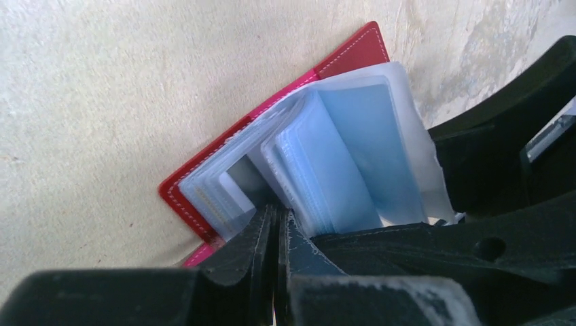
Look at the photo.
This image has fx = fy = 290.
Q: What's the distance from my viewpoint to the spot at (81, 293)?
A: 3.1 centimetres
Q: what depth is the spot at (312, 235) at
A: 13.8 centimetres
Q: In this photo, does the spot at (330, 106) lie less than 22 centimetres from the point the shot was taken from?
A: Yes
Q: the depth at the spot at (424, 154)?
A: 13.0 centimetres
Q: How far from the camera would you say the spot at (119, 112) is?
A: 12.1 centimetres
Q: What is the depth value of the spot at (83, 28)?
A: 10.9 centimetres
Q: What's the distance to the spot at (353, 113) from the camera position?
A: 13.1 centimetres
